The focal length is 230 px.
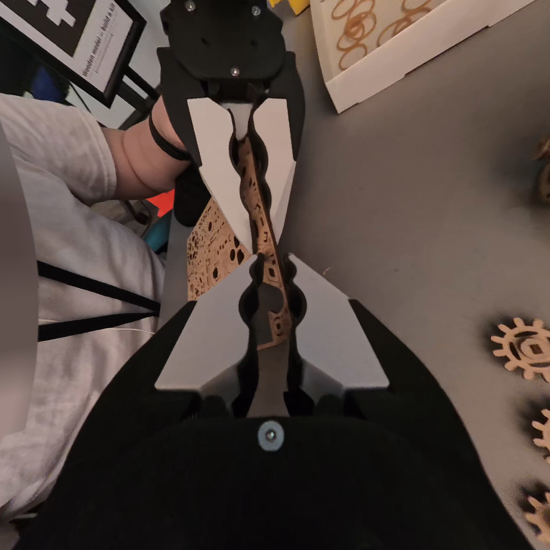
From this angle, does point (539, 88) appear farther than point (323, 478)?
Yes

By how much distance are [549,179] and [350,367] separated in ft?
0.499

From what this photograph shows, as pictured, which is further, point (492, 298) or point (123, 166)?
point (123, 166)

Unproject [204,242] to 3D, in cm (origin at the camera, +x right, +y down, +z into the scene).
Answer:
(-7.5, -3.4, 24.5)

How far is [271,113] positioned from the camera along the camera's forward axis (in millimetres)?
155

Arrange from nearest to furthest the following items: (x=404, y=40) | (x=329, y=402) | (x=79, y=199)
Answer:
1. (x=329, y=402)
2. (x=404, y=40)
3. (x=79, y=199)

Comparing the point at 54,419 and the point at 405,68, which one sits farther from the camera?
the point at 54,419

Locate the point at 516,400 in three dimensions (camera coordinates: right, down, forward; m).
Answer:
(0.121, 0.063, 0.116)

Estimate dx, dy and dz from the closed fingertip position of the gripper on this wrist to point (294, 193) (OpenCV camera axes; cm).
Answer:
(2.1, -7.0, 8.1)

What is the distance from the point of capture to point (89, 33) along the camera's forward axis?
21.72 inches

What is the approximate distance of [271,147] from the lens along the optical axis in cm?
15.6

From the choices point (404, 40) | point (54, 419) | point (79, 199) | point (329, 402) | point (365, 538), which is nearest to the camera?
point (365, 538)

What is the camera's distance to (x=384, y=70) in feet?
0.619

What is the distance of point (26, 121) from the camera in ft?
0.884

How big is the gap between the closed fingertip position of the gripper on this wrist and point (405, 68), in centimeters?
19.2

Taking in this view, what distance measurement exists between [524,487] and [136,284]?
1.280 feet

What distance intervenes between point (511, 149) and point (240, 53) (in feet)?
0.586

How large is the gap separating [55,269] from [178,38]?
24.5cm

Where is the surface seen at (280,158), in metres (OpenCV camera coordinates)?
(0.004, -0.079, 0.157)

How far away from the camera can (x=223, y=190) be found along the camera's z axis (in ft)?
0.491

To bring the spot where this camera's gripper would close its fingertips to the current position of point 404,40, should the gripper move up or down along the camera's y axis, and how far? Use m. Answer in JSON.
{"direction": "up", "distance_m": 0.160}

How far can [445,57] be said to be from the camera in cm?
17.8

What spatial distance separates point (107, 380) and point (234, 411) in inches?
6.30

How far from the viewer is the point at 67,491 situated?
0.046m

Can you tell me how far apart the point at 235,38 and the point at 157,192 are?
0.307 metres

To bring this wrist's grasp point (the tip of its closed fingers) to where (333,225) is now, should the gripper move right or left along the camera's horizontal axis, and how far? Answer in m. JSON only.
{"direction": "right", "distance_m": 0.052}

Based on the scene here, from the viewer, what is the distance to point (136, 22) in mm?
602
